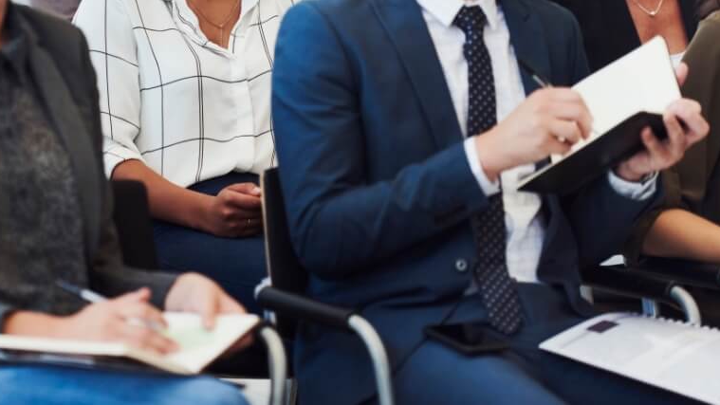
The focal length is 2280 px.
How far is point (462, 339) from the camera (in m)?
3.780
